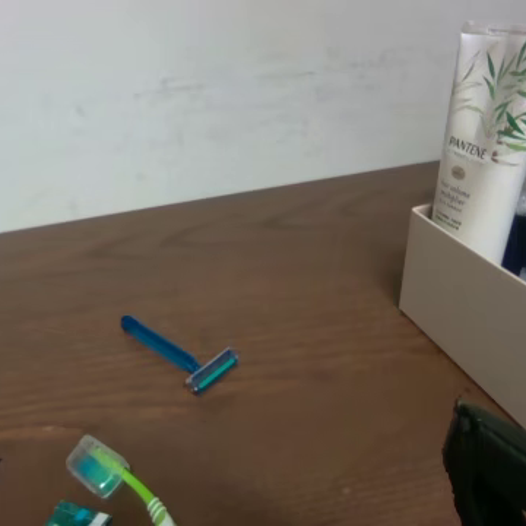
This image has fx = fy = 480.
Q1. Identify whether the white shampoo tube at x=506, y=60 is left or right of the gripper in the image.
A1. right

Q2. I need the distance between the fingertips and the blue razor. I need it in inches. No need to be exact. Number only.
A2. 10

